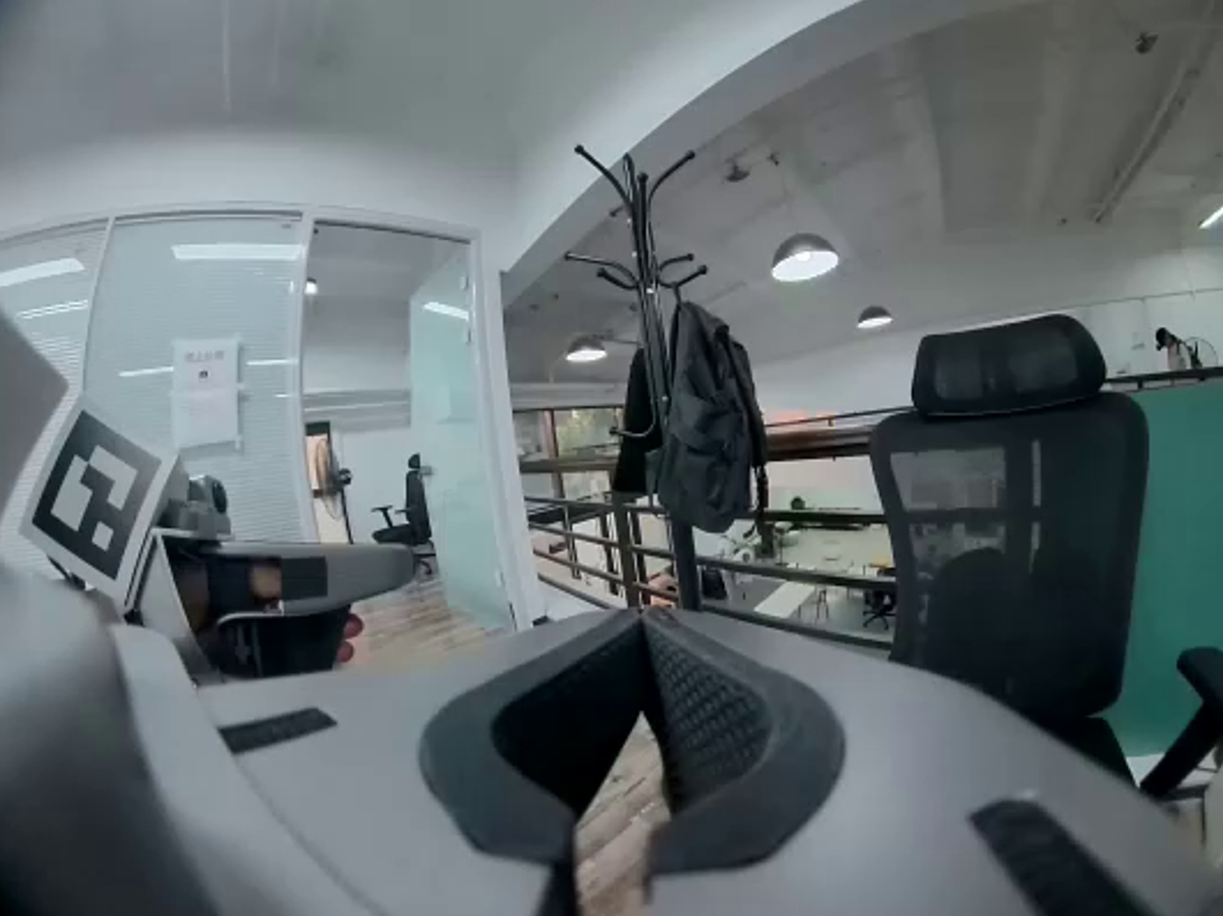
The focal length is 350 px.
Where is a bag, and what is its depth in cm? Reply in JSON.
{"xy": [711, 458], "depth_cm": 55.2}
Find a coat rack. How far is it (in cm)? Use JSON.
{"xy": [644, 278], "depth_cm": 73.1}
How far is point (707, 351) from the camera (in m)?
0.614
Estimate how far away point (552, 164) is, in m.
1.509
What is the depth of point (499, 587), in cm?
184.9
